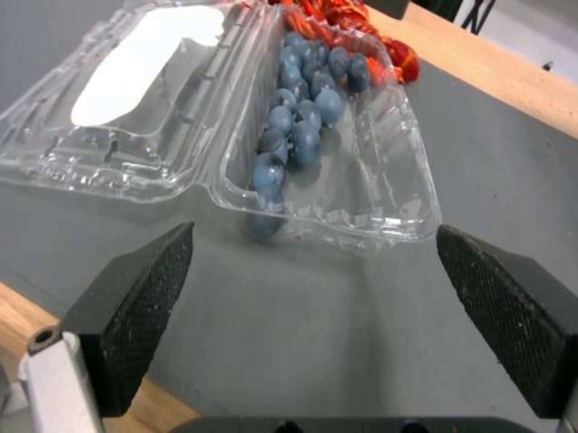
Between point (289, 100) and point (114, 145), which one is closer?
point (114, 145)

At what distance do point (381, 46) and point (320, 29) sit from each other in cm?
6.0

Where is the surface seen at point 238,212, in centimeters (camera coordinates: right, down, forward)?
(-2.7, -0.2, 15.7)

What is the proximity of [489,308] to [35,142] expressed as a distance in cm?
20.8

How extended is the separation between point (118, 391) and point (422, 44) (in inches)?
18.95

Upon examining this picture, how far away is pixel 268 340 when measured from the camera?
0.12 metres

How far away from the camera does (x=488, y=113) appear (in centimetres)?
33.4

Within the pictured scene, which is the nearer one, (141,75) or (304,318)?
(304,318)

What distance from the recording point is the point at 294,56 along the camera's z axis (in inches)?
9.19

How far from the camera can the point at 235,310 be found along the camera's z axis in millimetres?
127

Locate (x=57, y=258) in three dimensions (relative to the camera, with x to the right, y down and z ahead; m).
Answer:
(-0.096, 0.012, 0.120)

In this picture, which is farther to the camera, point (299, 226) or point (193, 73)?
point (193, 73)

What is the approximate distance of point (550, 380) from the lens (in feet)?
0.23

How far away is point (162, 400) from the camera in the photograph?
0.10 metres

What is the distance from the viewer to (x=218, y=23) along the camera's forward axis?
0.861ft

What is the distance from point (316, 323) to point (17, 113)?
0.18 metres

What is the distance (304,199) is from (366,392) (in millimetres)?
86

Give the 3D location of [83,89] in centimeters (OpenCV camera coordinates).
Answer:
(-12.7, -6.1, 18.0)

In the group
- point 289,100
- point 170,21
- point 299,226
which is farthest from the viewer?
point 170,21

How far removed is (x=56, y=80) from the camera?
179 millimetres

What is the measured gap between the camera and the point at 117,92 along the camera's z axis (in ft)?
0.60

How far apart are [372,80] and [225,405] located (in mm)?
230

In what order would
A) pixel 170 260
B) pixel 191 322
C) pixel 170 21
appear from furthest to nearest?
pixel 170 21 → pixel 191 322 → pixel 170 260
